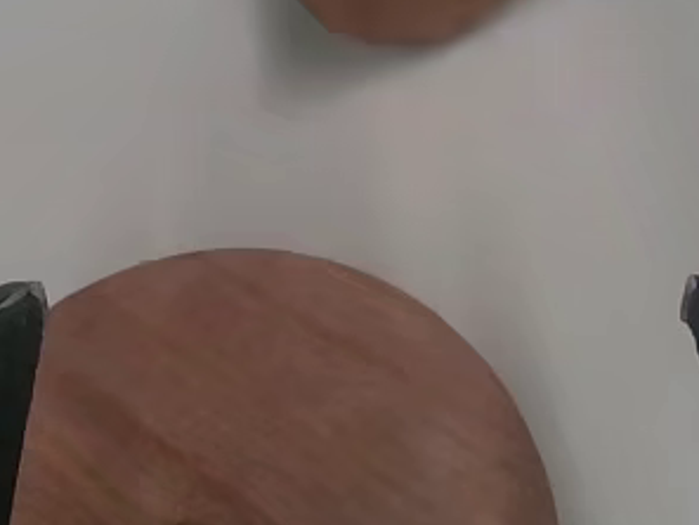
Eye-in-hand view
Verify: the surface at (79, 235) has smaller depth from the camera than the surface at (541, 488).
A: Yes B: No
B
Of the surface at (369, 183) and the surface at (433, 500), which is a longer way from the camera?
A: the surface at (433, 500) B: the surface at (369, 183)
B
Distance from the surface at (433, 500) to the surface at (376, 31)?
A: 2.7 centimeters B: 12.2 centimeters C: 5.7 centimeters D: 26.2 centimeters
B
Which of the surface at (376, 31) or the surface at (15, 396) is the shorter distance from the camera?
A: the surface at (15, 396) B: the surface at (376, 31)
A
In this picture, how far from the camera is the surface at (206, 216)?
A: 24.1 centimeters B: 11.1 centimeters
A
Distance, the surface at (369, 183) to the surface at (541, 488)?
A: 19.9 centimeters B: 4.2 centimeters C: 9.1 centimeters D: 43.2 centimeters
C
